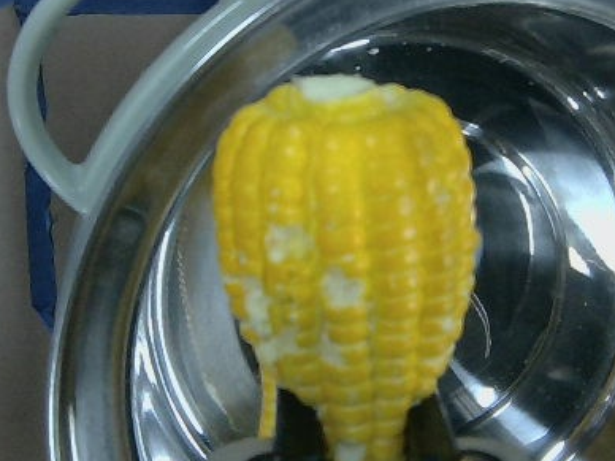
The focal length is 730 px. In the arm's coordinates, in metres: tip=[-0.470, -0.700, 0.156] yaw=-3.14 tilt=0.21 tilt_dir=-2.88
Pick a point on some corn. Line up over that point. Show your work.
Corn: pixel (347, 235)
Going straight down, the gripper lands at: (351, 410)
Gap right in the picture: about -0.008 m
Gap up in the picture: about 0.044 m
Picture right, in the arm's axes = (cos(yaw), sin(yaw)) = (cos(-3.14), sin(-3.14)) = (-1.000, -0.002)
Picture up, in the arm's axes = (-sin(yaw), cos(yaw)) = (0.002, -1.000)
Move = gap right * picture right + gap up * picture up = -0.008 * (-1.000, -0.002) + 0.044 * (0.002, -1.000) = (0.008, -0.044) m
New position = tip + move = (-0.470, -0.700) + (0.008, -0.044) = (-0.462, -0.744) m
Distance to move = sqrt(0.008^2 + (-0.044)^2) = 0.045 m
Lined up to begin with (within 0.02 m)? 0.045 >= 0.02, so no
